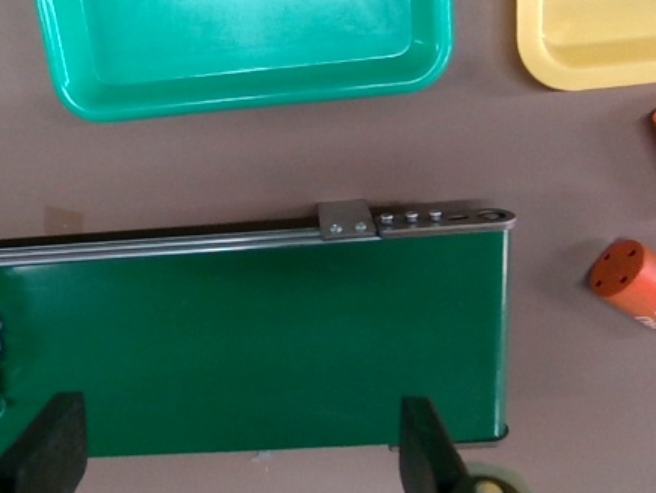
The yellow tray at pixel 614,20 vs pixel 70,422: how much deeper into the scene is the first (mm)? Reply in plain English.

Close to 227 mm.

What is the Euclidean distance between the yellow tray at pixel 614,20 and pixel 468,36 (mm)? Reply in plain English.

It comes to 90 mm.

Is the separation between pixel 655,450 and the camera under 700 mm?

Yes

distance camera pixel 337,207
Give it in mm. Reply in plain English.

Roughly 398 mm.

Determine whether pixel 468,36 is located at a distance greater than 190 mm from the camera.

Yes

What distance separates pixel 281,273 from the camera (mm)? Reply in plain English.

355 mm from the camera.

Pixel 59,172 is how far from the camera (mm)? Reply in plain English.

Estimated at 401 mm.

